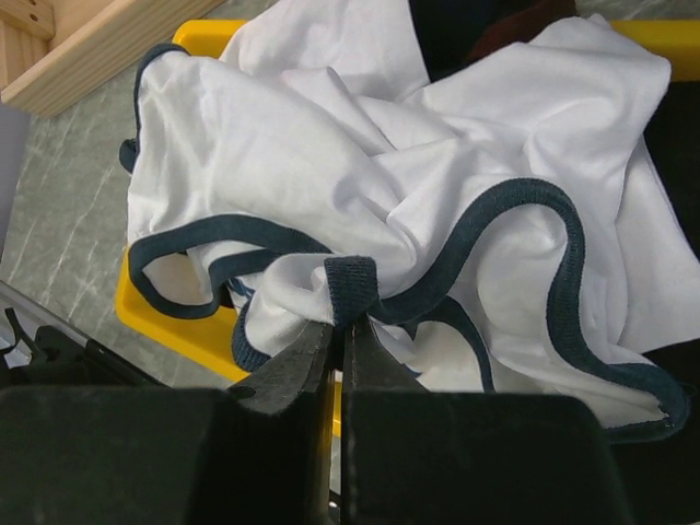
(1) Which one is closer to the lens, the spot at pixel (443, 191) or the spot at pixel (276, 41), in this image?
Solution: the spot at pixel (443, 191)
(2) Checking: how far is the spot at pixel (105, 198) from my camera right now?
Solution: 18.5in
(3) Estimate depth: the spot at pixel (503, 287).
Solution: 7.0in
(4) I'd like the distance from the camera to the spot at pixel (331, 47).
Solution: 9.6in
